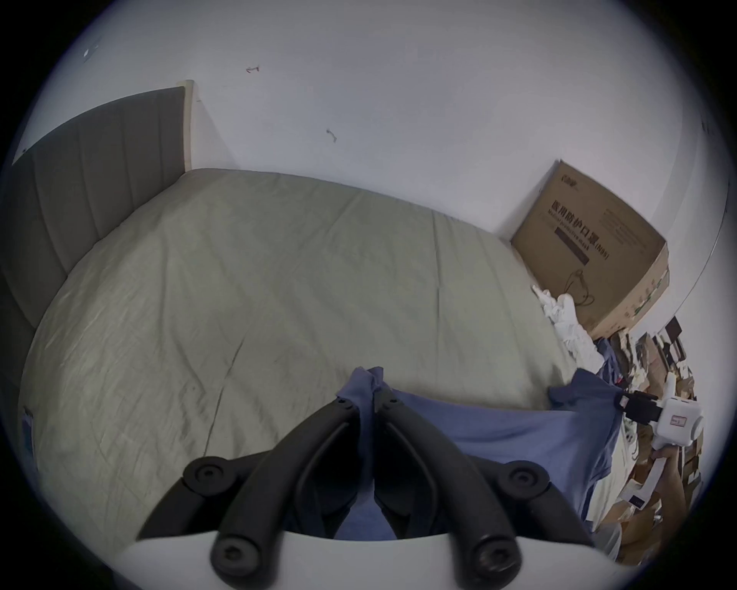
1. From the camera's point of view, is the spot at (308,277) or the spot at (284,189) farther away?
The spot at (284,189) is further.
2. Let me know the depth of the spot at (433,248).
22.5 in.
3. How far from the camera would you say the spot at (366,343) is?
Roughly 12.2 in.
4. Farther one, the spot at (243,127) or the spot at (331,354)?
The spot at (243,127), by depth.
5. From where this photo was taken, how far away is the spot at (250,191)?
Looks like 21.0 in.
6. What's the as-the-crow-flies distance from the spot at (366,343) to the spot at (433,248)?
I'd say 14.8 in.
